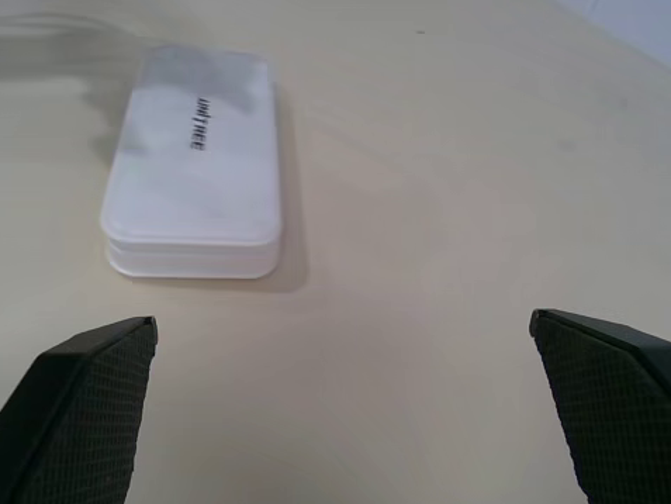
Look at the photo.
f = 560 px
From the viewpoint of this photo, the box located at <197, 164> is 236 mm away.
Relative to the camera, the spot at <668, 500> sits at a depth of 66 mm.
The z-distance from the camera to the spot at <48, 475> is 57 mm.
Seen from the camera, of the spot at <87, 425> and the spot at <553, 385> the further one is the spot at <553, 385>.
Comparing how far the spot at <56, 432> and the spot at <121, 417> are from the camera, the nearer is the spot at <56, 432>.
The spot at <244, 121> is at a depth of 265 mm.
